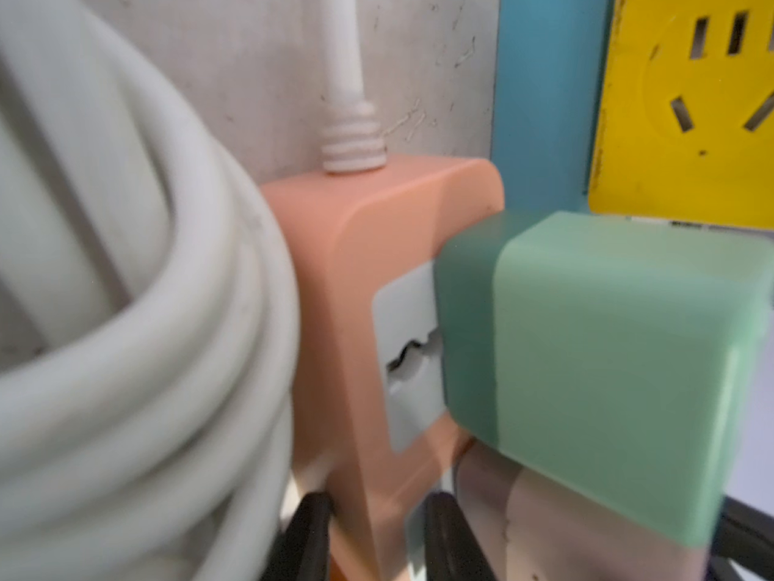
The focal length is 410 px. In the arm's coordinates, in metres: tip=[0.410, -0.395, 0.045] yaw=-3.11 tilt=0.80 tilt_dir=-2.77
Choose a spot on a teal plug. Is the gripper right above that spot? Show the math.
Teal plug: at (606, 317)
Spot straight below the gripper: (383, 515)
Error right in the picture ≈ 0.005 m
Error up in the picture ≈ 0.053 m
Picture right, in the arm's axes = (cos(yaw), sin(yaw)) = (cos(-3.11), sin(-3.11)) = (-1.000, -0.032)
Picture up, in the arm's axes = (-sin(yaw), cos(yaw)) = (0.032, -1.000)
Move = error right * picture right + error up * picture up = 0.005 * (-1.000, -0.032) + 0.053 * (0.032, -1.000) = (-0.003, -0.053) m
New position = tip + move = (0.410, -0.395) + (-0.003, -0.053) = (0.407, -0.448) m
Length of the move = sqrt((-0.003)^2 + (-0.053)^2) = 0.053 m
Lined up (within 0.02 m)? 0.053 >= 0.02, so no
